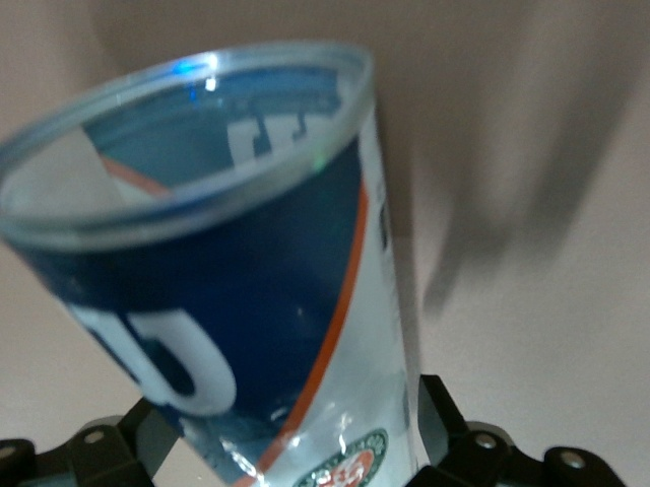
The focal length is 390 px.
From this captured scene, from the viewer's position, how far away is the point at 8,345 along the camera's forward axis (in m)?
0.200

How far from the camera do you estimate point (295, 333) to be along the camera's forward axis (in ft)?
0.335

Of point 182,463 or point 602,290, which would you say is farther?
point 182,463

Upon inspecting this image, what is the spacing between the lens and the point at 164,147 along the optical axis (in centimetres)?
11.8

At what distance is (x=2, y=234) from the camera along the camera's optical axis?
0.331 feet

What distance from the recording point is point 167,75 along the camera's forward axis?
4.31 inches

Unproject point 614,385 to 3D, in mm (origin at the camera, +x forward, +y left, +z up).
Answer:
(186, -136, -65)

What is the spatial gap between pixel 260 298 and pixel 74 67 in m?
0.084

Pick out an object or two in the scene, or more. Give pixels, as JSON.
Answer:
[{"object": "clear can", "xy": [255, 305]}]

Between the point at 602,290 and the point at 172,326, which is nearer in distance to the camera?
the point at 172,326

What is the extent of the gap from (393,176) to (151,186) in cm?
7.5

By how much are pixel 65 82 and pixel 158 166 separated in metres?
0.033

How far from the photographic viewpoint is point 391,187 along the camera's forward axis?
12.6 cm

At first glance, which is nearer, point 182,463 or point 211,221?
point 211,221

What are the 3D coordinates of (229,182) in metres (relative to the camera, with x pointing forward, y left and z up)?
(0.094, 0.024, 0.016)

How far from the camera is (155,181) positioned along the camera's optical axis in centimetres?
12.0

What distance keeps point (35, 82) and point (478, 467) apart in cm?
15.7

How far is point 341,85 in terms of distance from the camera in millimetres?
107
